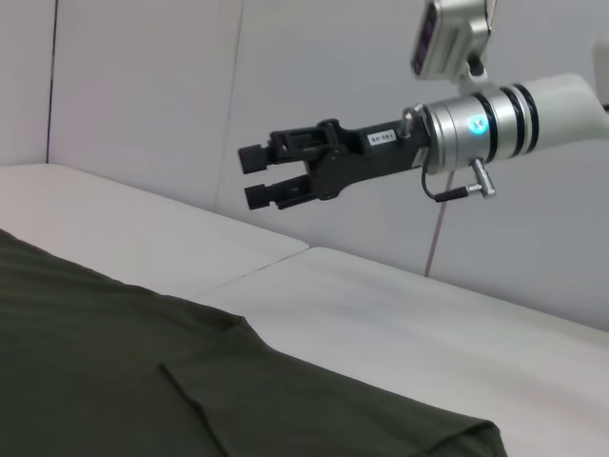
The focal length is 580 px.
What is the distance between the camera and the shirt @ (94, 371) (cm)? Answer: 46.4
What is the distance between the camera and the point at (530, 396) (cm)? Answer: 55.6
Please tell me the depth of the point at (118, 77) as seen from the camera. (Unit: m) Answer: 1.057
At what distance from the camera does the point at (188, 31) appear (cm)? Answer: 98.4
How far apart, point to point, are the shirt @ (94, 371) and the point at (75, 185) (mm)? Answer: 632
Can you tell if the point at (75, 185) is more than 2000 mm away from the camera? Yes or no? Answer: no
